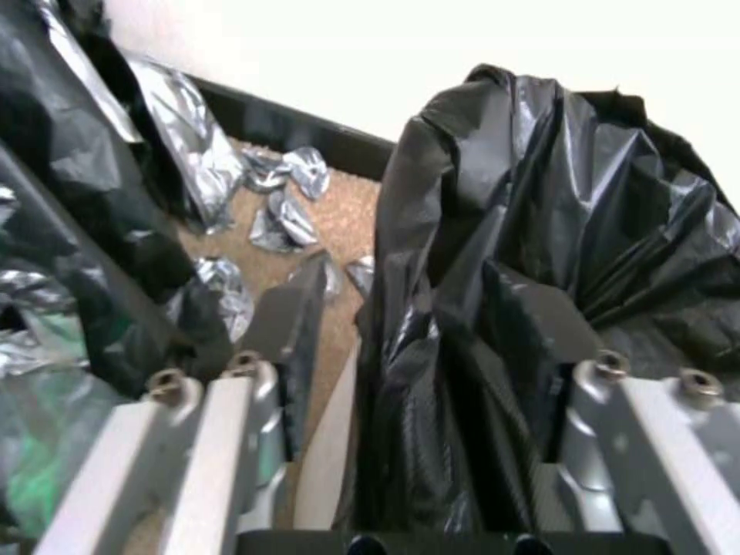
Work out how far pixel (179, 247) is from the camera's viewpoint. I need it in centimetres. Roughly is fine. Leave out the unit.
31

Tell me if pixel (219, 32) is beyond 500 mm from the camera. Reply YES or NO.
NO

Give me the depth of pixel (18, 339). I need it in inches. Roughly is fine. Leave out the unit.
7

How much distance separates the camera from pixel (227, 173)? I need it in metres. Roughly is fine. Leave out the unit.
0.37

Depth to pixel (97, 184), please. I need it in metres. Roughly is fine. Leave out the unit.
0.26

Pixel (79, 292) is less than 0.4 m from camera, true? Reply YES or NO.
YES

